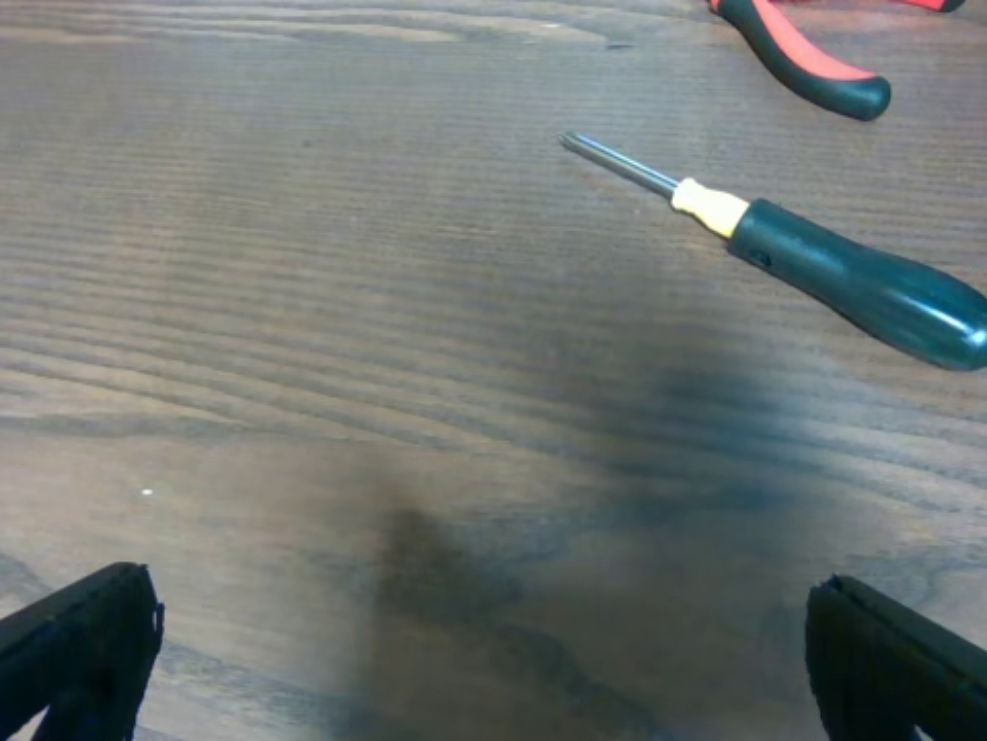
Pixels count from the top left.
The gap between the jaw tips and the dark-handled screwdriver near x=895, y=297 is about 15 centimeters.
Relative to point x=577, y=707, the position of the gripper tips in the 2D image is higher.
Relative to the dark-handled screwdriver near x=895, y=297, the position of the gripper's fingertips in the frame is lower.
